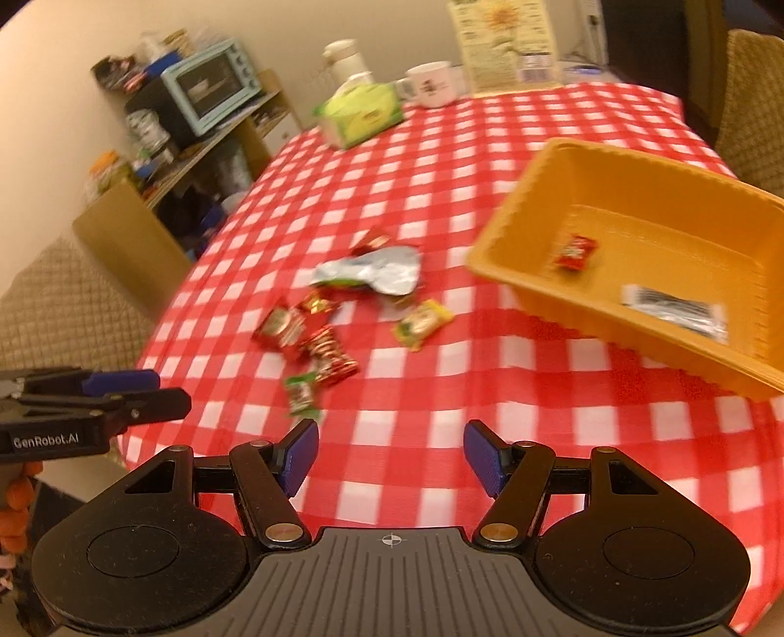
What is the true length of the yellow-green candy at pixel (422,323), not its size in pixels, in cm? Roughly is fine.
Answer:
Best guess, 5 centimeters.
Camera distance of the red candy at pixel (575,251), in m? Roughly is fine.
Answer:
The camera is 0.27 meters from the red candy at pixel (575,251).
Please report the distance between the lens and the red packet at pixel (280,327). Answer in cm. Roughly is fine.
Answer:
Close to 31 centimeters.
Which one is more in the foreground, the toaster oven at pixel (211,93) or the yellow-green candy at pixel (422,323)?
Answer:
Closer: the yellow-green candy
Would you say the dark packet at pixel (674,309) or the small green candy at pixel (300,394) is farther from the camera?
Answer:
The small green candy, I'd say.
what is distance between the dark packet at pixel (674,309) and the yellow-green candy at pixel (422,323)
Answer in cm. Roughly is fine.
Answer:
20 centimeters
